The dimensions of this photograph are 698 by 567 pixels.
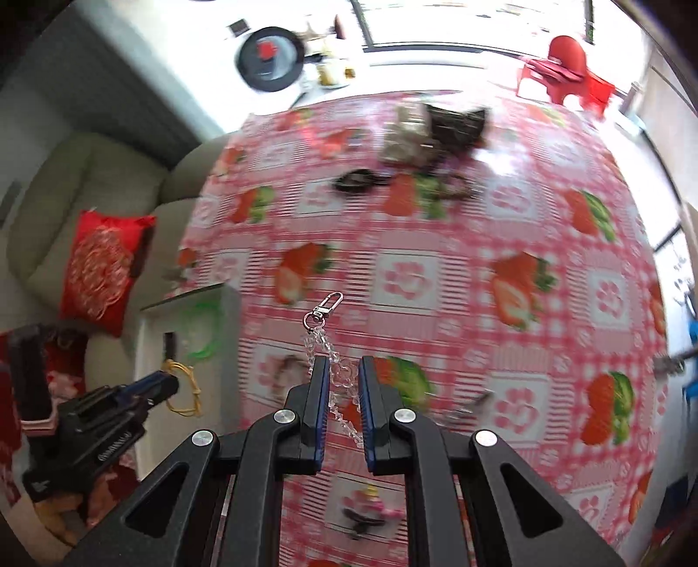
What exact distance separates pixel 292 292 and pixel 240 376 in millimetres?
123

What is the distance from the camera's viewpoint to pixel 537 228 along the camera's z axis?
0.816 feet

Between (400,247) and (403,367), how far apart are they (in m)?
0.132

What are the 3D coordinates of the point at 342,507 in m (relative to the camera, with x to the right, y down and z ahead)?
(0.000, 0.214, 0.214)

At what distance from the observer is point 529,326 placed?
0.220 meters

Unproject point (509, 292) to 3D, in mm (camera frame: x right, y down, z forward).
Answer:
(173, -6, 239)

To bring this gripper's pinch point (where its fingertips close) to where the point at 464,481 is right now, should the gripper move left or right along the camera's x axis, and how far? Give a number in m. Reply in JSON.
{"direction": "right", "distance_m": 0.034}

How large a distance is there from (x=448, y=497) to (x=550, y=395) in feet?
0.777

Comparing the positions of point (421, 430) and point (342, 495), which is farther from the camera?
point (342, 495)

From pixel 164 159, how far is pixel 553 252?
1312 millimetres

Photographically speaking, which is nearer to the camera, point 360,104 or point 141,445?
point 141,445

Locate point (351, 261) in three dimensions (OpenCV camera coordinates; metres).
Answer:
(0.011, -0.043, 0.310)

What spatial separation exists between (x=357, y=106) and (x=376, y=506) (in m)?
0.627

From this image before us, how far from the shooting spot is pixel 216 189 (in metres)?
0.464

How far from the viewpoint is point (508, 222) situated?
26.3 centimetres

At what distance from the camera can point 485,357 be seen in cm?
22.7

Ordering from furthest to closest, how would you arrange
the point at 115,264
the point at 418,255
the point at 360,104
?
the point at 115,264 > the point at 360,104 > the point at 418,255

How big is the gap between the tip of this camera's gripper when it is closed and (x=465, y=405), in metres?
0.158

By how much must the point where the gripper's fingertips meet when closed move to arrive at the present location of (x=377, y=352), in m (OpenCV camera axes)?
(0.034, 0.018, 0.134)

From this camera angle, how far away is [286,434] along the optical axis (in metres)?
0.071

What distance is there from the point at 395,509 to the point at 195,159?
0.967 meters

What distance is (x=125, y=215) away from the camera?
0.735 m

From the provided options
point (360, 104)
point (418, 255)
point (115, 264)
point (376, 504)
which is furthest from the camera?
point (115, 264)

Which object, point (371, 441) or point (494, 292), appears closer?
point (371, 441)

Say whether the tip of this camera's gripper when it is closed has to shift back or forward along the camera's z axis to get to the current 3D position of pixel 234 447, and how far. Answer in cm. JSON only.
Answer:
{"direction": "back", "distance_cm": 6.5}

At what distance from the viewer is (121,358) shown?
0.561m

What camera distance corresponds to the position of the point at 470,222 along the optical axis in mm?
280
